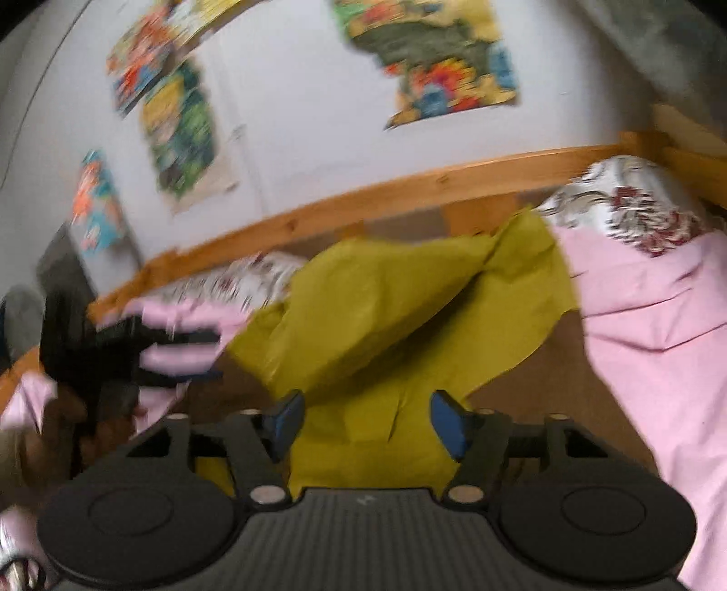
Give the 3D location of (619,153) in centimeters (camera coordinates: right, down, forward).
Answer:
(38.0, -23.9, 36.0)

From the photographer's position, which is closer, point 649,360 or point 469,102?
point 649,360

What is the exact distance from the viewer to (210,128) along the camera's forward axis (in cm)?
61.9

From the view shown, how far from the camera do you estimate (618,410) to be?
0.584 ft

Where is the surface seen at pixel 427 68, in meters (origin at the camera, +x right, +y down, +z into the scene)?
(0.103, -0.410, 0.455)

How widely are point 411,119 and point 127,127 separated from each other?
0.793 m

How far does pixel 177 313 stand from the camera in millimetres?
553

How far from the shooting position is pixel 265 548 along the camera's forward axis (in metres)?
0.041

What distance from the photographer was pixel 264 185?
2.153 ft

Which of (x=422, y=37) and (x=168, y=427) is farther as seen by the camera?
(x=422, y=37)

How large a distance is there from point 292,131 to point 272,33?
0.227m

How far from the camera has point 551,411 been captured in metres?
0.208

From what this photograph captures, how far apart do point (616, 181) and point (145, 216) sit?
3.492 ft

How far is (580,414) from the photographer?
19.1cm

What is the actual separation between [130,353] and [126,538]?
236mm

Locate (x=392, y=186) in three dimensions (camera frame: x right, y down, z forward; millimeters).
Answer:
(42, -202, 512)

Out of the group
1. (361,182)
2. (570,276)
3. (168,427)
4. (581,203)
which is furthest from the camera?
(361,182)

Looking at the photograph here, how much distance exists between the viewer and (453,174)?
472mm

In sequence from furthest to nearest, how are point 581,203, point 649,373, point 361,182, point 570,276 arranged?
point 361,182, point 581,203, point 570,276, point 649,373

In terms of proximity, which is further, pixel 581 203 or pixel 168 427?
pixel 581 203

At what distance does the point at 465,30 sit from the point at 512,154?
0.239m

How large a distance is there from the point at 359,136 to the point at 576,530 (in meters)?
0.626

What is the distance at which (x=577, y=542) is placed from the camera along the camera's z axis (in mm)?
37
